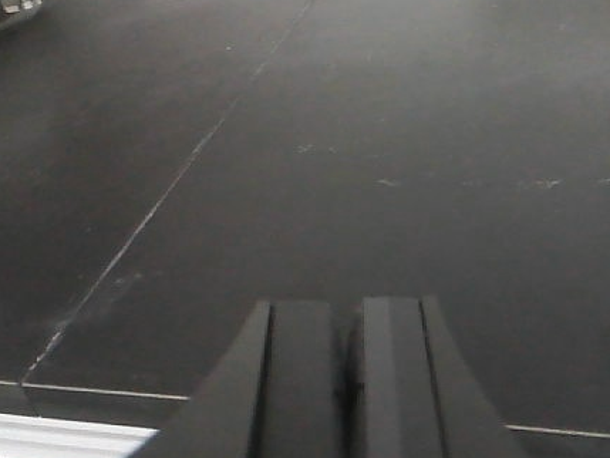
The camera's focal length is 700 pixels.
Which is the closer of the two, the black bench at pixel 334,144 or the surface at 427,303? Reply in plain English.
Of the black bench at pixel 334,144 and the surface at 427,303, the shallower in depth is the surface at 427,303.
What's the 3D distance the black bench at pixel 334,144 to the surface at 205,447? Reply in plain English.
The black bench at pixel 334,144 and the surface at 205,447 sit about 40.5 cm from each other.
I wonder if the surface at 181,327 is further away from the camera than the surface at 206,124. (Y/N)
N
